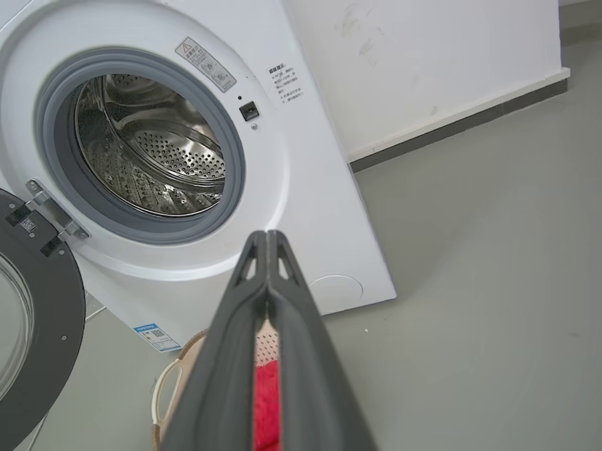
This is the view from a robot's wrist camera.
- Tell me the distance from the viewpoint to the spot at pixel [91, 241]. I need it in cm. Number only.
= 56.7
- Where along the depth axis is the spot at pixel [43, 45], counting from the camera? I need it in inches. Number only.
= 14.2
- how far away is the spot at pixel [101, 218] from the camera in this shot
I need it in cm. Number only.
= 54.0
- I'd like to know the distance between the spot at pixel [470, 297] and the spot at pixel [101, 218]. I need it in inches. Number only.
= 28.4
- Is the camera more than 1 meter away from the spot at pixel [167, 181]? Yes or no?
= no
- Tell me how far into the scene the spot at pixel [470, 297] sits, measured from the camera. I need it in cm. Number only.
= 63.2
